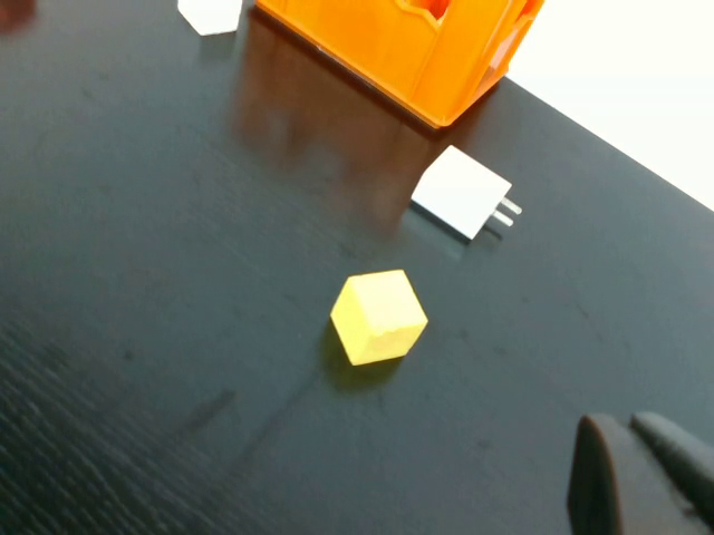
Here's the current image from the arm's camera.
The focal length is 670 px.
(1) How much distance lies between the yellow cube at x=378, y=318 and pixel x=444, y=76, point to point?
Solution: 23.3 centimeters
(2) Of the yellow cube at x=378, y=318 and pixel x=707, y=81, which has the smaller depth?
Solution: the yellow cube at x=378, y=318
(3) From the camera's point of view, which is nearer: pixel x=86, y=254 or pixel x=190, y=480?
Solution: pixel x=190, y=480
